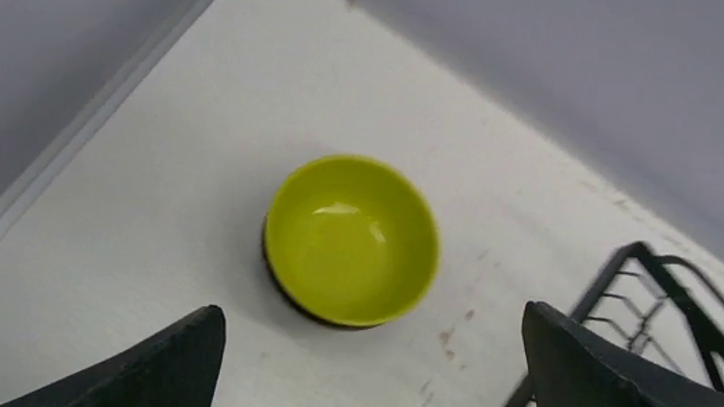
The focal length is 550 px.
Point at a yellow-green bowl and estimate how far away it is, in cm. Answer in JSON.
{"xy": [350, 239], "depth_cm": 39.3}
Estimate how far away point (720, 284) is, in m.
0.573
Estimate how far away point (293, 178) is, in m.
0.349
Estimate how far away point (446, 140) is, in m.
0.491
